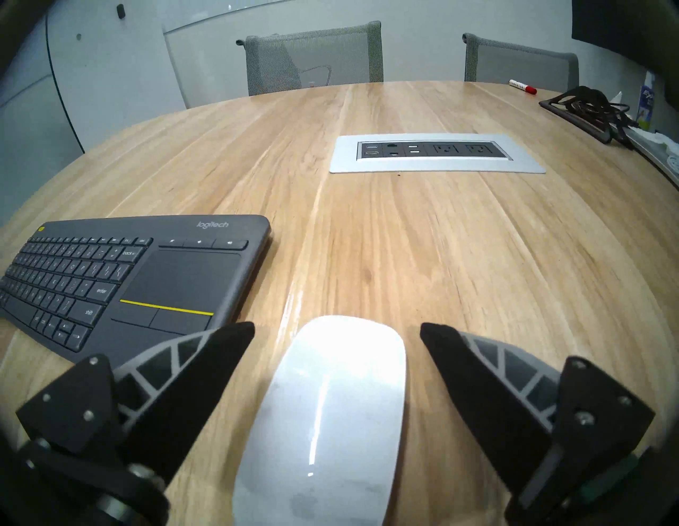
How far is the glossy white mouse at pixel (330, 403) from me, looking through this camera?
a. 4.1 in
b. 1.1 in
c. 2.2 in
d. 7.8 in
a. 4.1 in
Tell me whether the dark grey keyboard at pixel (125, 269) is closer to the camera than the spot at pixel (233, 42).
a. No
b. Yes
b. Yes
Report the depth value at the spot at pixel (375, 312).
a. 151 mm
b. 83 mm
a. 151 mm
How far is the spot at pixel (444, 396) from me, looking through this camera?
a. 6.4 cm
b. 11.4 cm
b. 11.4 cm
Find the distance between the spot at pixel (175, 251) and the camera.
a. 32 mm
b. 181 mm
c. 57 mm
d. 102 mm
b. 181 mm
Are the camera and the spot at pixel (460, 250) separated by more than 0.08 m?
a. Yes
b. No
a. Yes
